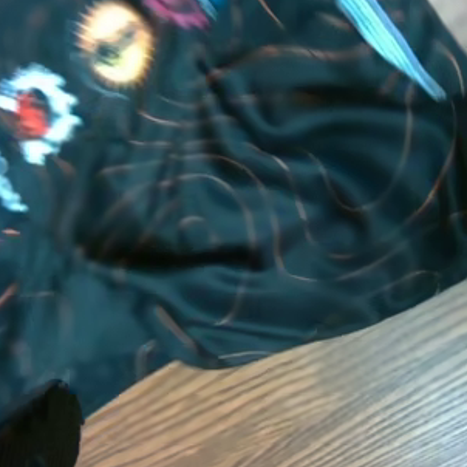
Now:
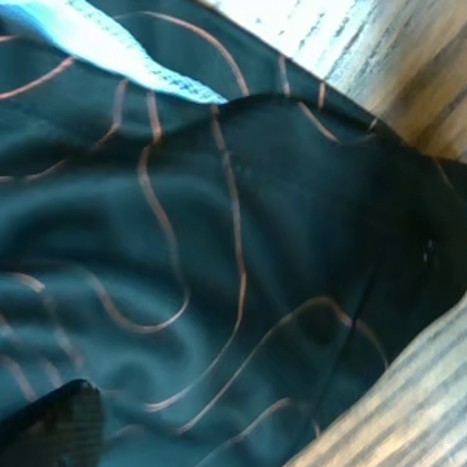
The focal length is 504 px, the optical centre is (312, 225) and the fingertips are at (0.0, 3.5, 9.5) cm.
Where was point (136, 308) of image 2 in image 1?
[346, 192]
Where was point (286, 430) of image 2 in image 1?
[417, 290]
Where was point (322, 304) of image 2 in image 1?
out of view
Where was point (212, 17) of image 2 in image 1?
[462, 55]
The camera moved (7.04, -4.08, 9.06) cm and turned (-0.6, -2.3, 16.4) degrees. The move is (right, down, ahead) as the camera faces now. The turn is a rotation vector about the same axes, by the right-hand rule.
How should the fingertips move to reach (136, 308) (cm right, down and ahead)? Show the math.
In image 1: (346, 192)
Lens distortion: small
Corrected for the turn = (346, 192) rotated by (0.6, 2.3, -16.4) degrees = (355, 175)
Parallax in x = 355 - 136 = 219 px
Pixels from centre = 355 - 312 = 43 px
Depth = (focal length * move right - pixels from centre * move ahead) / parallax = (504 * 7.04 - 43 * 9.06) / 219 = (3548.16 - 389.58) / 219 = 3158.58 / 219 = 14.4 cm
Right of the camera = (x - centre x) * depth / focal length = (136 - 312) * 14.4 / 504 = -5.0 cm
Down from the camera = (y - centre y) * depth / focal length = (308 - 225) * 14.4 / 504 = 2.4 cm
Offset = (right, down, depth) - fingertips = (-5.0, 2.4, 14.4) - (0.0, 3.5, 9.5) = (-5.0, -1.1, 4.9) cm
If I closed now, would that point be between the fingertips? no
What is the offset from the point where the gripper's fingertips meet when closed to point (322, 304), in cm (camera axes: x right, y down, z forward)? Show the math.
In image 1: out of view, so can't triangulate
Depth: about 13.1 cm
Right of the camera = (x - centre x) * depth / focal length = (322 - 312) * 13.1 / 504 = 0.3 cm
Down from the camera = (y - centre y) * depth / focal length = (304 - 225) * 13.1 / 504 = 2.1 cm
Offset = (right, down, depth) - fingertips = (0.3, 2.1, 13.1) - (0.0, 3.5, 9.5) = (0.3, -1.4, 3.6) cm
If I closed now, would that point be between the fingertips? no
